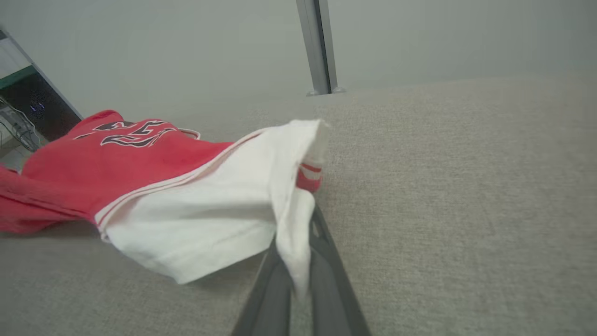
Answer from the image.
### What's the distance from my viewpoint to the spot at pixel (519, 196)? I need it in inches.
Approximately 5.0 in.

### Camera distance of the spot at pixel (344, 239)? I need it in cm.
I'd estimate 13.4 cm.

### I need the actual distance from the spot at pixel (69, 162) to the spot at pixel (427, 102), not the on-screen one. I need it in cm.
approx 33.3 cm

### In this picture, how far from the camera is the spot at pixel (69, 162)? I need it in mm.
Approximately 189 mm.

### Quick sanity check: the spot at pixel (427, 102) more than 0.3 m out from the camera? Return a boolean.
false

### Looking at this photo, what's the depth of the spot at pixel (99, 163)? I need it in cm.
I'd estimate 18.2 cm.

